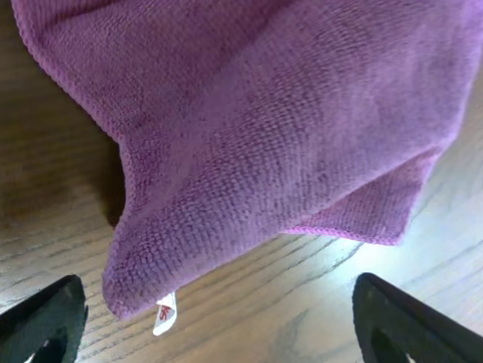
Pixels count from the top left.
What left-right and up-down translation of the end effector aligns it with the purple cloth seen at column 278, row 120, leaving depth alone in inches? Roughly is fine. 1 in right and 2 in up.
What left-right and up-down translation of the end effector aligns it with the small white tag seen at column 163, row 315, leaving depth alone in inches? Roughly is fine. Go 1 in left and 2 in down.
